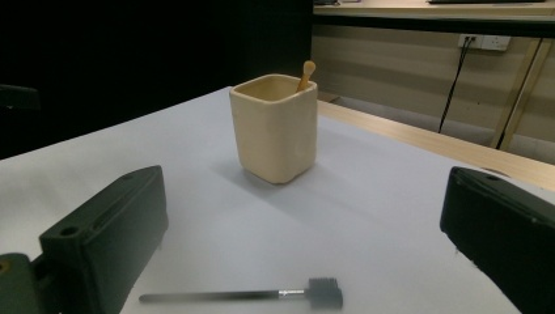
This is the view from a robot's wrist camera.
Q: Please, the length of the cup, in millimeters?
A: close to 140 millimetres
Q: Do you know how wide the cup is, in millimeters?
A: About 98 millimetres.
Q: depth from camera for the cup
Use millimeters.
A: The camera is 301 millimetres from the cup.
